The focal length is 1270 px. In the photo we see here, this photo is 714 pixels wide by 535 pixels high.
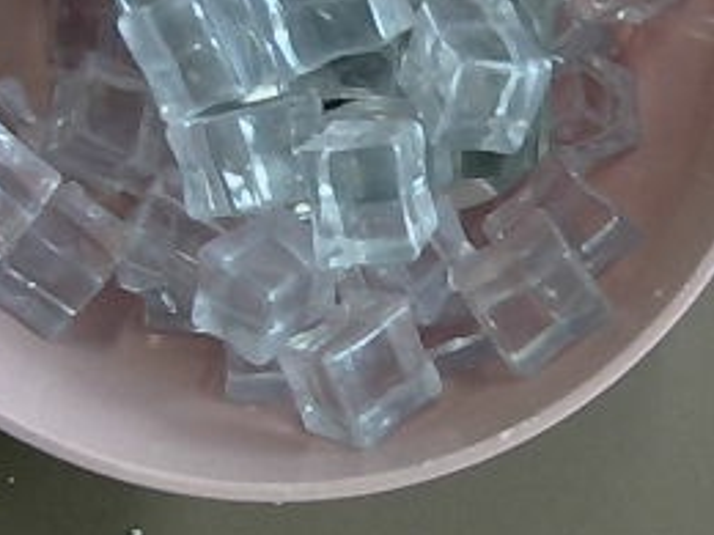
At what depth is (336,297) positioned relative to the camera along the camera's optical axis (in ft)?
0.84

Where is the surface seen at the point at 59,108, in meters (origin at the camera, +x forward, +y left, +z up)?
(0.280, 0.064, 0.034)

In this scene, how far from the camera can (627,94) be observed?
291 millimetres

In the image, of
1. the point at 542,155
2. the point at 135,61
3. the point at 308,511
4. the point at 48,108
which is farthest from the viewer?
the point at 308,511

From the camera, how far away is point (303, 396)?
0.852 ft

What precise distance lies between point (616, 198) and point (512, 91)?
0.06 meters

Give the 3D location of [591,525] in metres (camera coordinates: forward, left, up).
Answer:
(0.334, -0.062, -0.069)

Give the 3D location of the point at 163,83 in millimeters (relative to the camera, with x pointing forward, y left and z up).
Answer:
(248, 37, 36)

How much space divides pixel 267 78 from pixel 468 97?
38 millimetres

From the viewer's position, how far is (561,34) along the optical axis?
0.910 ft

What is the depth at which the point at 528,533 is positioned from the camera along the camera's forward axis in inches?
13.13

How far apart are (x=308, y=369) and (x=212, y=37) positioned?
0.221 ft

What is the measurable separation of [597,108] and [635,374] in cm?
8.2

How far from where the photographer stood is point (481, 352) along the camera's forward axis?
262 mm

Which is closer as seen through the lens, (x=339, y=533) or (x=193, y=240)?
(x=193, y=240)

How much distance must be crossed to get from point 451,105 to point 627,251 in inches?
2.18

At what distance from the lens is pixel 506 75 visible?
9.36 inches

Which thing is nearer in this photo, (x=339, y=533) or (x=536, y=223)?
(x=536, y=223)

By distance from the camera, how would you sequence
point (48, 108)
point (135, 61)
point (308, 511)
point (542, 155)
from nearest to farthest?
point (542, 155) < point (135, 61) < point (48, 108) < point (308, 511)

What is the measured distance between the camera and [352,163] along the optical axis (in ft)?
0.80

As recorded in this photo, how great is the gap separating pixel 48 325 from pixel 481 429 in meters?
0.10

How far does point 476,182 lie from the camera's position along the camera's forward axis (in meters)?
0.26

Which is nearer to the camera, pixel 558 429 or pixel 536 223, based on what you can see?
pixel 536 223
